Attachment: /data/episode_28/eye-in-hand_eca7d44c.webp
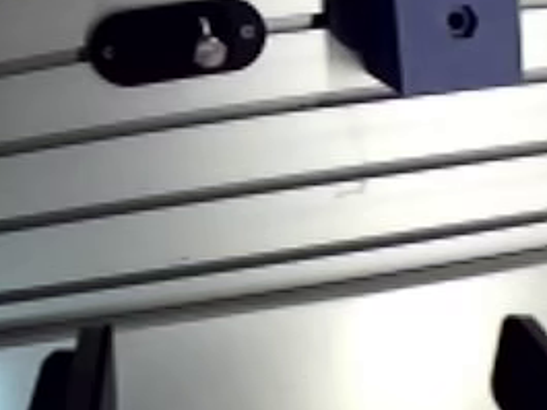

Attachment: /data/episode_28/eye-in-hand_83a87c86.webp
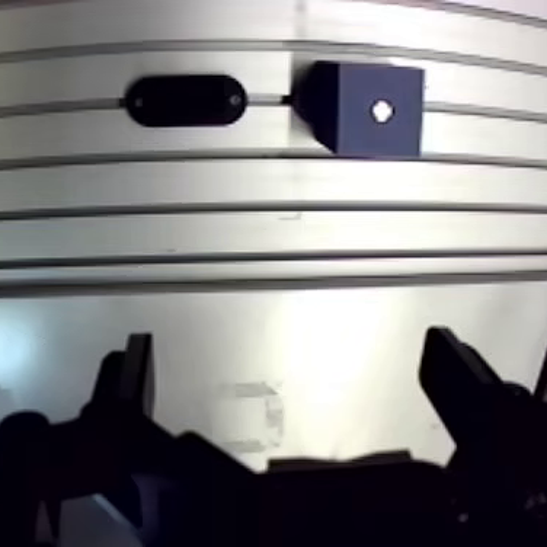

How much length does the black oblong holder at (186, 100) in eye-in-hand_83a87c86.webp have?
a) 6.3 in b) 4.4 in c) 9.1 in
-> b
